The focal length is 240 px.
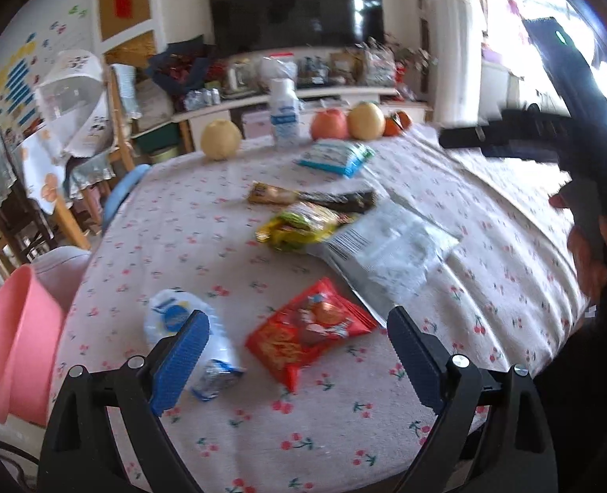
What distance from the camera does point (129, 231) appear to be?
0.275 metres

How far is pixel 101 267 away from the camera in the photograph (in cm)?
22.4

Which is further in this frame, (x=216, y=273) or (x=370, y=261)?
(x=216, y=273)

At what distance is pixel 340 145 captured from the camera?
12.91 inches

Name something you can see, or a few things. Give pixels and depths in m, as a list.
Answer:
- yellow-green packet [301, 225]: 0.194 m
- white-and-blue wrapper [217, 346]: 0.135 m
- silvery white bag [384, 252]: 0.187 m
- teal-white packet [337, 156]: 0.325 m
- red snack bag [309, 335]: 0.137 m
- cherry-print tablecloth [498, 233]: 0.221 m

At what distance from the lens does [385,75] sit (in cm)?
126.4

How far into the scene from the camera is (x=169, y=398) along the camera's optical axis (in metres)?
0.064

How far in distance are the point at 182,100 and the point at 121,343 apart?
4.763 feet

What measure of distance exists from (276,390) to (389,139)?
19.23 inches

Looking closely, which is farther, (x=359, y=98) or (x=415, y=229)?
(x=359, y=98)

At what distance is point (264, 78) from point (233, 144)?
1.076 metres

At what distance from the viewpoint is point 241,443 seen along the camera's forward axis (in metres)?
0.105

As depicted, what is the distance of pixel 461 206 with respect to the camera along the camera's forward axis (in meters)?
0.262

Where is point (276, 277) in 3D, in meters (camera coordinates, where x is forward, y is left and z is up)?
(0.202, 0.023, -0.026)

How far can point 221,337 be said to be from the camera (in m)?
0.145

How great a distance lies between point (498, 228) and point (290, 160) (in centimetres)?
33.3

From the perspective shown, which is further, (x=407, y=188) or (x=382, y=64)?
(x=382, y=64)

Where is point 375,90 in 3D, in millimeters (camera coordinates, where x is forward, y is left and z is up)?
(1314, -486, 1033)
